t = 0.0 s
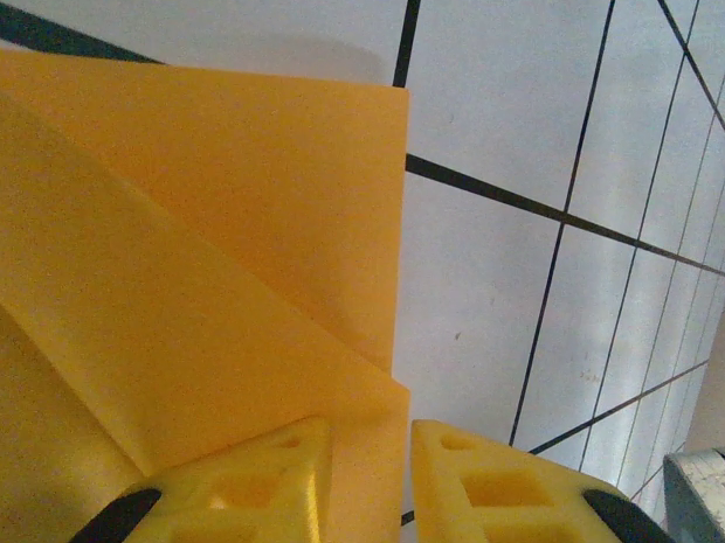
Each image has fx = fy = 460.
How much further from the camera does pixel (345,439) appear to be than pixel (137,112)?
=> roughly 34 mm
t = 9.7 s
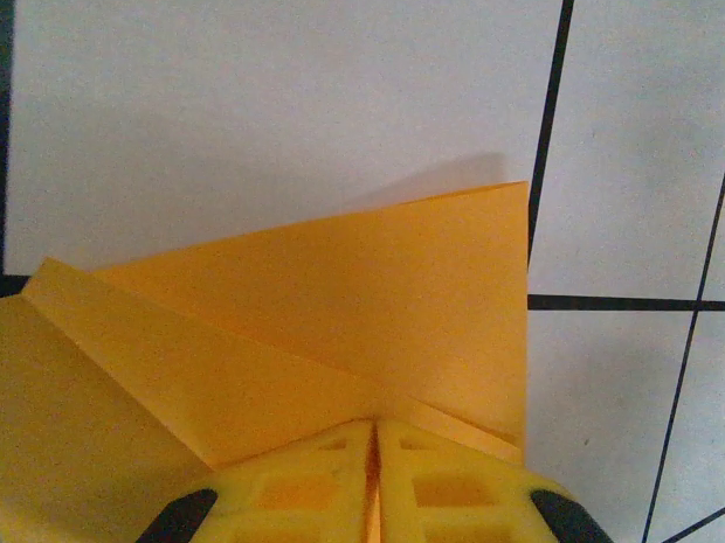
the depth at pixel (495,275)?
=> roughly 101 mm
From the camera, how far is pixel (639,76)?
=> roughly 122 mm
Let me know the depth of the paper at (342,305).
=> roughly 81 mm
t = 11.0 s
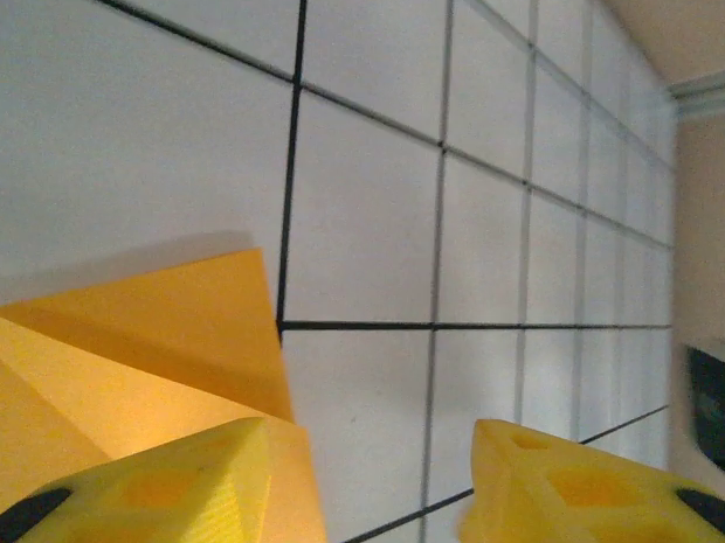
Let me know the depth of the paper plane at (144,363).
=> roughly 149 mm
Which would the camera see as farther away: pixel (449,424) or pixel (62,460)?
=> pixel (449,424)
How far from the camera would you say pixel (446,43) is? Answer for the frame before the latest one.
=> roughly 87 mm
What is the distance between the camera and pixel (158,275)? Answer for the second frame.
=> roughly 64 mm
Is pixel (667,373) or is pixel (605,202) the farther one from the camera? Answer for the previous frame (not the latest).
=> pixel (667,373)
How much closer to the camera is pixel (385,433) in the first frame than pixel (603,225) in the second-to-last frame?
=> 21 mm
